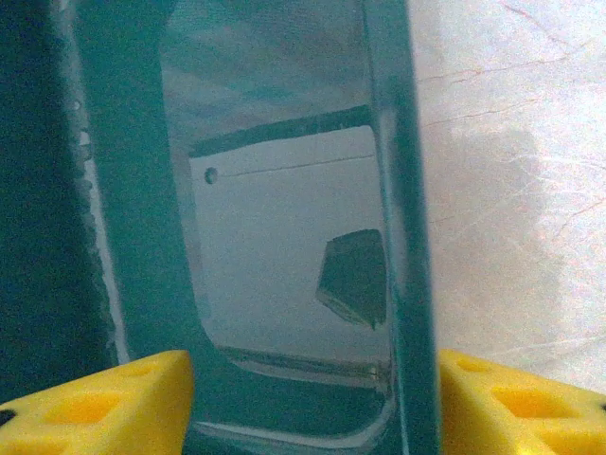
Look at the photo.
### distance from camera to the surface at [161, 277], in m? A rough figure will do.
It's 0.16 meters away.

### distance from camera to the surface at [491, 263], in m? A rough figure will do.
It's 0.11 meters away.

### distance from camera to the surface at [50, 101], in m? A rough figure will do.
It's 0.16 meters away.

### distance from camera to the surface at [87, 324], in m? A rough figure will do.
It's 0.17 meters away.

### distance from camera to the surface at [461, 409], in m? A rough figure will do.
It's 0.07 meters away.

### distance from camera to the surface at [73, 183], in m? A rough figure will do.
It's 0.16 meters away.

